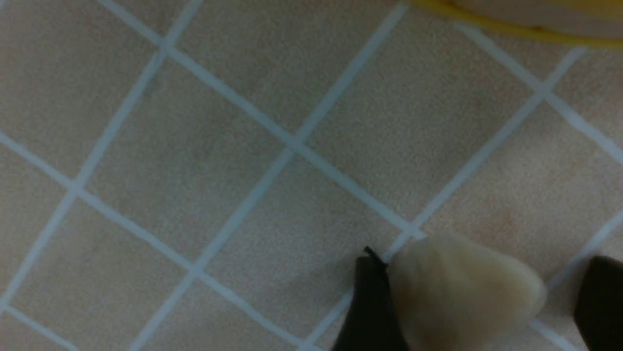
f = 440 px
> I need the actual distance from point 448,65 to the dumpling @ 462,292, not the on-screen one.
6.2cm.
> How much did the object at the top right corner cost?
Can't tell from the photo.
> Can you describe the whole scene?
A blurry, pale cream object sits near the bottom between two dark gripper fingers, above a beige surface with a tile pattern. Part of a yellow-edged object shows at the top right.
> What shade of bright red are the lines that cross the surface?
The lines aren't red; they are a pale greyish white.
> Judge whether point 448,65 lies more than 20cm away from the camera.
Nope.
